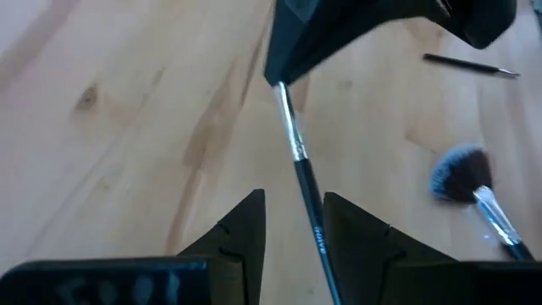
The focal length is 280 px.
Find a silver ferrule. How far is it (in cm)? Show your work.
Location: (281, 89)
Edge pixels: (278, 83), (301, 160)
Apparent span = √((301 - 278)² + (160 - 83)²) = 80 px
Physical span ≈ 3.8 cm
Depth = focal length × physical span / apparent span = 280 × 3.8 / 80 = 13.3 cm
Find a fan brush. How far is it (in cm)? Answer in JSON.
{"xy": [461, 181], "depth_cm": 20.7}
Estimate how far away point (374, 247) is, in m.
0.065
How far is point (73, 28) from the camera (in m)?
0.164
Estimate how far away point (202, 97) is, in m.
0.174
